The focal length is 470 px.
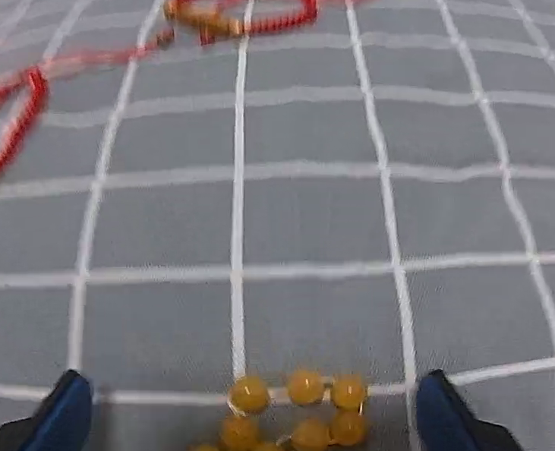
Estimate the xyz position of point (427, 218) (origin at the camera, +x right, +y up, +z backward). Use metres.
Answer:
(0.049, 0.003, -0.149)

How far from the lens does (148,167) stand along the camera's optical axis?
0.162m

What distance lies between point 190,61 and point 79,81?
0.052 meters

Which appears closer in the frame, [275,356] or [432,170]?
[275,356]

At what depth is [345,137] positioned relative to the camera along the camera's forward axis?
16.7cm

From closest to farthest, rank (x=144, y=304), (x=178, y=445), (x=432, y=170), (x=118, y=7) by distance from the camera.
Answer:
1. (x=178, y=445)
2. (x=144, y=304)
3. (x=432, y=170)
4. (x=118, y=7)

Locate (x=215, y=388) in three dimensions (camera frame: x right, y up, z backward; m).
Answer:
(-0.017, -0.045, -0.123)

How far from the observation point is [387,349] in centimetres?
12.7

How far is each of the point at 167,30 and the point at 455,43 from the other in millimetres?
137

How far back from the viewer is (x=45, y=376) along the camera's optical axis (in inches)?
4.88

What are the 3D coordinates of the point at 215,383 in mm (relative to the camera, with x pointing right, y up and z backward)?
(-17, -44, -124)

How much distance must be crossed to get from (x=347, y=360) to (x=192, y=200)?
72 millimetres

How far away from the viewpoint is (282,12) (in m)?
0.212

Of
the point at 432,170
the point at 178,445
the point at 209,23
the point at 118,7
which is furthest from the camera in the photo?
the point at 118,7

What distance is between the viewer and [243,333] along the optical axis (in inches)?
5.15

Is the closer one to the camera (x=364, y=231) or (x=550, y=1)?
(x=364, y=231)

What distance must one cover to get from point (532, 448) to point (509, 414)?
13mm

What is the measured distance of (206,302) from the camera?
5.34 inches

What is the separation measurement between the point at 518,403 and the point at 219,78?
0.162 metres

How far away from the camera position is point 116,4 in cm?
22.9

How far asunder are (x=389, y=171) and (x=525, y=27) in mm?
138

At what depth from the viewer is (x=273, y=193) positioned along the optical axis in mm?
154

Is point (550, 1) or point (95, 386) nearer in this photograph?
point (95, 386)
